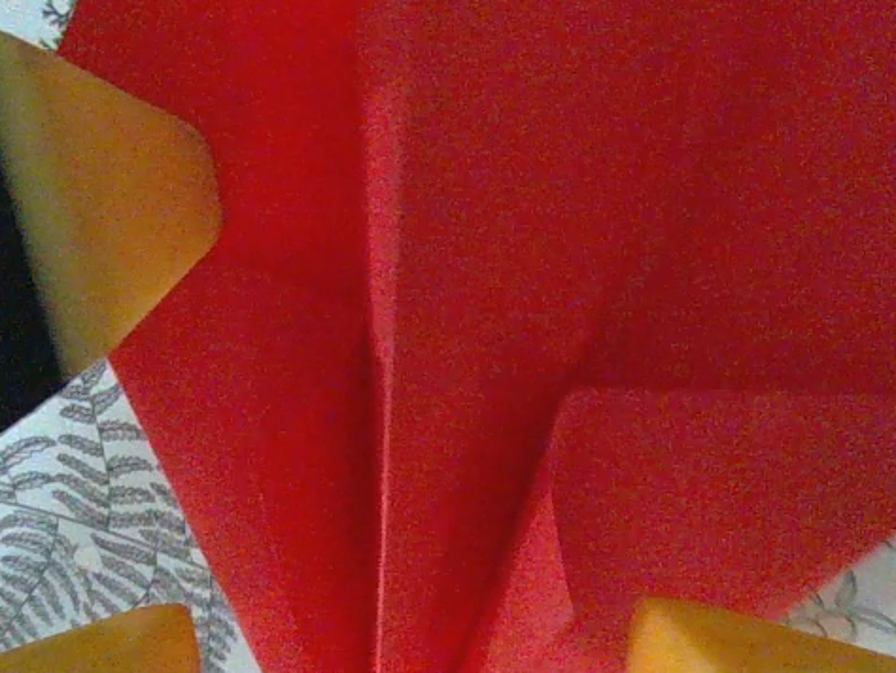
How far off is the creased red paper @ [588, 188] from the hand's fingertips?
6.5 cm
